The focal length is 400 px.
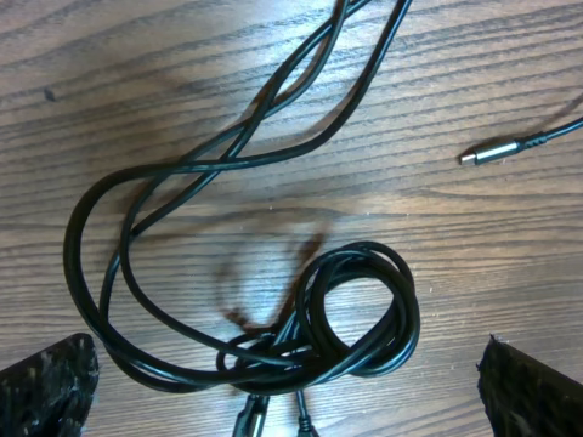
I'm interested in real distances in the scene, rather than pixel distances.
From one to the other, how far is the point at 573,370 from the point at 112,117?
0.36 metres

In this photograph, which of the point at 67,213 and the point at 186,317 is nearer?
the point at 67,213

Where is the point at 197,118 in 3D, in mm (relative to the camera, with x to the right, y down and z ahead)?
(-46, -49, 192)

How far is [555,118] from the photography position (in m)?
0.22

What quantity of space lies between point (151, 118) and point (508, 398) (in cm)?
17.8

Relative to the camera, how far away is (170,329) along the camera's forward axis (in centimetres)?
23.1

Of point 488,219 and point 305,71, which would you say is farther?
point 488,219

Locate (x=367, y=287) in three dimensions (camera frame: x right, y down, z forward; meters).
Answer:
(0.046, 0.042, 0.241)

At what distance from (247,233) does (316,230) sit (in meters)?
0.04

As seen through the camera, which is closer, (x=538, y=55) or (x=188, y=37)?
(x=188, y=37)

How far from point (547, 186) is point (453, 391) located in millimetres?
157

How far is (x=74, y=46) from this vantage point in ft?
0.57

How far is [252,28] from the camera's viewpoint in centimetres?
18.1

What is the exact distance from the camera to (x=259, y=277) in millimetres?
227

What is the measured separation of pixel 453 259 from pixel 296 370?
0.401 feet

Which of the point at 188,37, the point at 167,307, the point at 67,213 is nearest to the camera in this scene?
the point at 188,37

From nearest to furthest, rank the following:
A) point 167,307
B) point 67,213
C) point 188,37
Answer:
point 188,37 → point 67,213 → point 167,307

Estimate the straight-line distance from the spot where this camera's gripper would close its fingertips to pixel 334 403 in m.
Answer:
0.20

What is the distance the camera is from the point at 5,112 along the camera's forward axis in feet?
0.59

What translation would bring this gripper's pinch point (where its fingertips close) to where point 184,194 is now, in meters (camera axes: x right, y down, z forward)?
(-0.052, -0.045, 0.097)

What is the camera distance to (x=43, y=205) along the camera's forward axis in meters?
0.20

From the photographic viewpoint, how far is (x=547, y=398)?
2.83 inches

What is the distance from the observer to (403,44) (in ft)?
0.63

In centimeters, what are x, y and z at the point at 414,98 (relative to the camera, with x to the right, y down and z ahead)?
(6.4, -6.2, 20.3)

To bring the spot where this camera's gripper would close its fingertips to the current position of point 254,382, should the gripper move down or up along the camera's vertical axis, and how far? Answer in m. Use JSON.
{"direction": "down", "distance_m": 0.045}

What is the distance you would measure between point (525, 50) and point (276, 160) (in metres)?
0.14

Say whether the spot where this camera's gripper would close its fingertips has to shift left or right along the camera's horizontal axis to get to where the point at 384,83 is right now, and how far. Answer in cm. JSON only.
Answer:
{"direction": "right", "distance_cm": 4.7}
